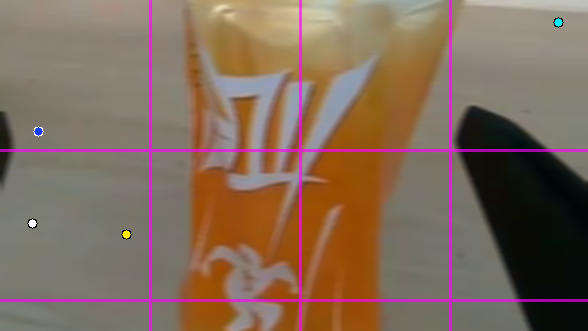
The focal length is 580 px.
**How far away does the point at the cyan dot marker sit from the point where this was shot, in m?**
0.468 m

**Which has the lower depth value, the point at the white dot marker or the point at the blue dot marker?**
the point at the white dot marker

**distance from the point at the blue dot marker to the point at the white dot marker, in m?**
0.078 m

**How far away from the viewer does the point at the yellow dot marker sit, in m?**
0.260 m

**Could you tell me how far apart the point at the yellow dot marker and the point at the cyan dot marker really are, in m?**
0.369 m

